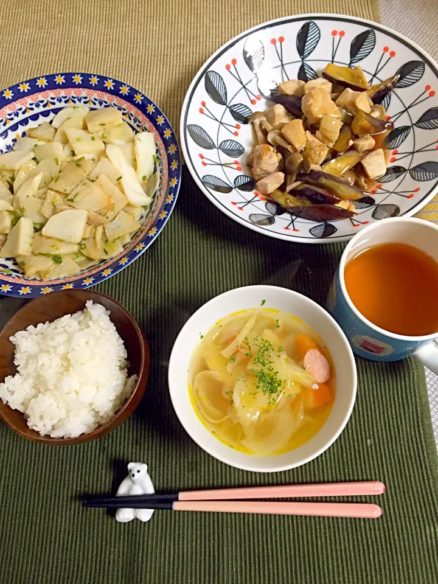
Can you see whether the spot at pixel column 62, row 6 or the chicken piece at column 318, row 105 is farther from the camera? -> the spot at pixel column 62, row 6
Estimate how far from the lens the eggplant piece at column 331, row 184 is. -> 20 inches
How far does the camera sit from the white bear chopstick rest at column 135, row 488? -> 18 inches
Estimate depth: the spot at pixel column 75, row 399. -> 18 inches
